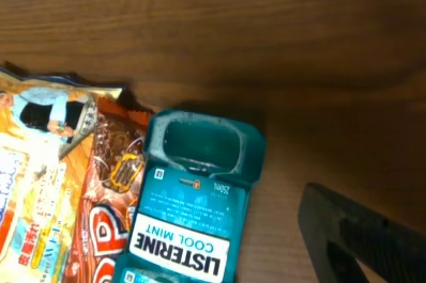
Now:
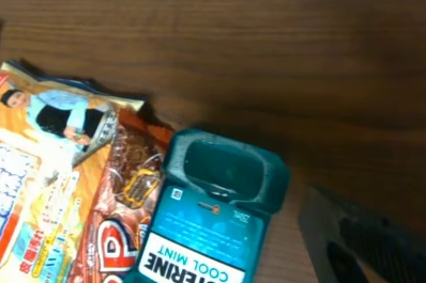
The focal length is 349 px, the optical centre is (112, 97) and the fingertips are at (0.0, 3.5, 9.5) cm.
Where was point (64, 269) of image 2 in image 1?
[62, 258]
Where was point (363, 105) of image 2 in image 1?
[335, 68]
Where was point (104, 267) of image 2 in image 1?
[98, 251]
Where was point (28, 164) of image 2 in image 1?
[17, 162]
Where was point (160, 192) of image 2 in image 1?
[144, 174]
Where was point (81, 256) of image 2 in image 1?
[76, 244]
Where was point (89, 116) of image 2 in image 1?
[70, 109]
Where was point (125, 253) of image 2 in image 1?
[116, 236]
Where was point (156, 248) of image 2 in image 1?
[143, 227]
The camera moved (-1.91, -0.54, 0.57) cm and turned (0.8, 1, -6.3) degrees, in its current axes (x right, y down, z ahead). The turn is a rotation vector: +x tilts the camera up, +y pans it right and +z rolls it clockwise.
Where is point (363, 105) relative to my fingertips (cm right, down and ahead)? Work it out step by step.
Same point in image 1: (335, 68)
Lens distortion: small
Without the rotation = (335, 68) rotated by (-0.8, -1, 6.3) degrees = (328, 97)
Disparity in x = 328 - 363 = -35 px
Pixels from centre = 328 - 112 = 216 px
Depth = (focal length * move right - pixels from centre * move ahead) / disparity = (349 * (-1.91) - 216 * 0.57) / (-35) = (-666.59 - 123.12) / (-35) = -789.71 / (-35) = 22.6 cm
Right of the camera ≈ 16.5 cm
Down from the camera ≈ 0.5 cm
From the fingertips = (right, down, depth) - fingertips = (16.5, 0.5, 22.6) - (0.0, 3.5, 9.5) = (16.5, -3.0, 13.1) cm
Between the fingers? no
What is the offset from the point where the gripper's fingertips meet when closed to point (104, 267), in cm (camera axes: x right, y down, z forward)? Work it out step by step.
Same point in image 1: (98, 251)
Lens distortion: small
Without the rotation = (98, 251) rotated by (-0.8, -1, 6.3) degrees = (75, 254)
Disparity in x = 75 - 104 = -29 px
Pixels from centre = 75 - 112 = -37 px
Depth = (focal length * move right - pixels from centre * move ahead) / disparity = (349 * (-1.91) - (-37) * 0.57) / (-29) = (-666.59 - (-21.09)) / (-29) = -645.5 / (-29) = 22.3 cm
Right of the camera = (x - centre x) * depth / focal length = (104 - 112) * 22.3 / 349 = -0.5 cm
Down from the camera = (y - centre y) * depth / focal length = (267 - 97) * 22.3 / 349 = 10.9 cm
From the fingertips = (right, down, depth) - fingertips = (-0.5, 10.9, 22.3) - (0.0, 3.5, 9.5) = (-0.5, 7.4, 12.8) cm
Between the fingers? no
